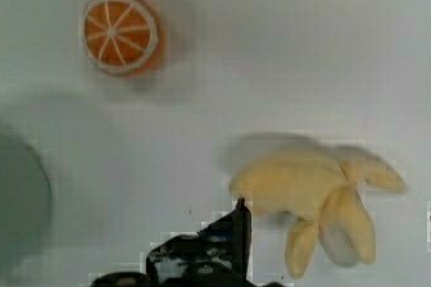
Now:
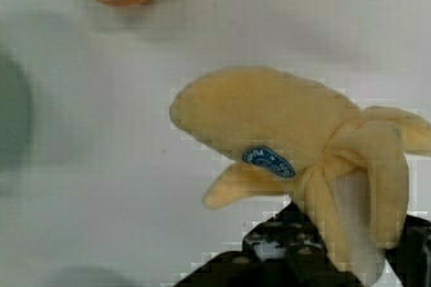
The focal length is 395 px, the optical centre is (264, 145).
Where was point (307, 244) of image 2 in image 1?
on the gripper
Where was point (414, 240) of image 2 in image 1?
on the gripper
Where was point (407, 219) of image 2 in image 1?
on the gripper
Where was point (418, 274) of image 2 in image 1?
on the gripper
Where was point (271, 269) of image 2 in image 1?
on the gripper
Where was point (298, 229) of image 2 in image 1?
on the gripper
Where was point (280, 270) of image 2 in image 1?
on the gripper
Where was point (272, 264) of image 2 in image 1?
on the gripper
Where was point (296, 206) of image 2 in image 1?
on the gripper
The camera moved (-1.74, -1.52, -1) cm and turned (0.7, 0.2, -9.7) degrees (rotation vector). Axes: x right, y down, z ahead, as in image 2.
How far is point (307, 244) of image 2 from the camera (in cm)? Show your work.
In image 1: it moves with the camera, so can't triangulate
Depth by eye ≈ 11.9 cm
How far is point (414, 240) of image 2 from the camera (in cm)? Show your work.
In image 1: it moves with the camera, so can't triangulate
Depth by eye ≈ 13.5 cm
